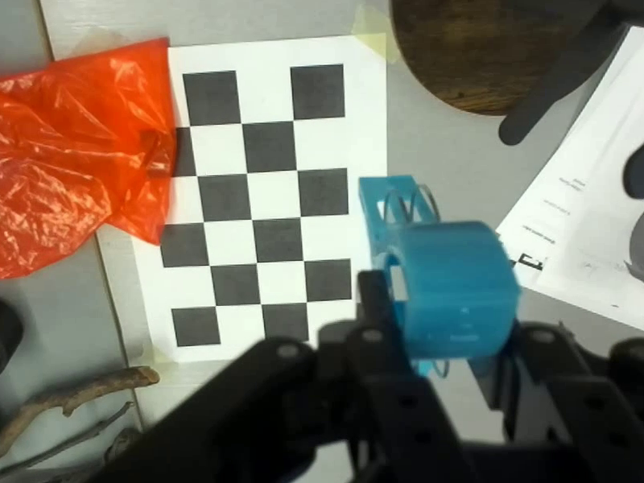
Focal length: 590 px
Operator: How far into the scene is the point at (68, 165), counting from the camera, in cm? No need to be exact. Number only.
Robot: 44
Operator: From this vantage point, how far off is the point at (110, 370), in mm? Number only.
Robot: 536
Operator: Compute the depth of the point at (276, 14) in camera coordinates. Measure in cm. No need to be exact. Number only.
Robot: 42
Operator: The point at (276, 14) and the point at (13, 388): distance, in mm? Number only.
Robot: 409
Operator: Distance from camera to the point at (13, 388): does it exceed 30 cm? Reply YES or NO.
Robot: YES
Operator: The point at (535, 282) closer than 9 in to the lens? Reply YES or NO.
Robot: NO
